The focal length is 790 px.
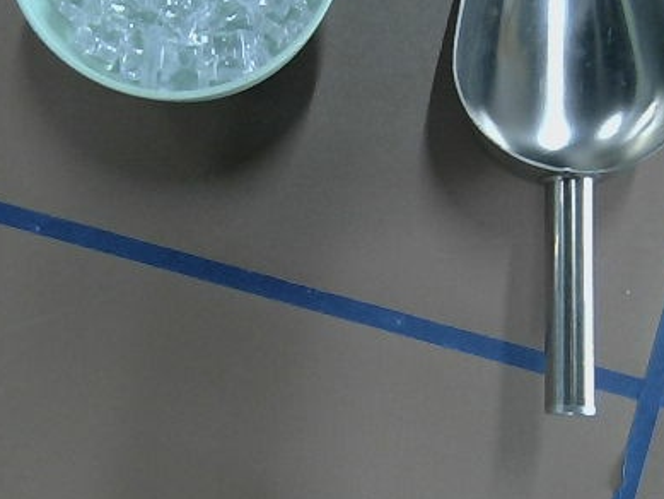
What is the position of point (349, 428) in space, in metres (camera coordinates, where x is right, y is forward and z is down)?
(0.008, 0.353, 0.081)

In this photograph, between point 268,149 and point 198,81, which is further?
point 268,149

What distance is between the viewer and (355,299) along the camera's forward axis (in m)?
0.36

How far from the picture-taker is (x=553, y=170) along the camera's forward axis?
313 millimetres

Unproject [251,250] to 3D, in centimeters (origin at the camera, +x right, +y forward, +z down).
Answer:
(-3.6, 35.9, 0.0)

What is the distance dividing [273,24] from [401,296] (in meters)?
0.13

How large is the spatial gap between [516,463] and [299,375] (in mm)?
105

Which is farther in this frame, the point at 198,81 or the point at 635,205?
the point at 635,205

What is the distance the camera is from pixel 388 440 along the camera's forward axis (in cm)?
35.2

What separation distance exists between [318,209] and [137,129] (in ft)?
0.30

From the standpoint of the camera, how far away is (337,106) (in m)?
0.36

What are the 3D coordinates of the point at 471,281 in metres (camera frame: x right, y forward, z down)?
(0.064, 0.357, 0.014)

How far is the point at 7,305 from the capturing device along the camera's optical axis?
35.8 cm

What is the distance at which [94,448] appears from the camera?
1.158 ft

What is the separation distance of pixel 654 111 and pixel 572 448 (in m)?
0.15

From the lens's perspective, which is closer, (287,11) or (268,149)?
(287,11)

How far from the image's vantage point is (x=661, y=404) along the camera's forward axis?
13.87 inches

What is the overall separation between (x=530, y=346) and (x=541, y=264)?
0.04m

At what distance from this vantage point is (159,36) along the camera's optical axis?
33.0 centimetres

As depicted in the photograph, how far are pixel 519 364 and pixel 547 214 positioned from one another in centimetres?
7.4

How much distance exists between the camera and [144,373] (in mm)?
355
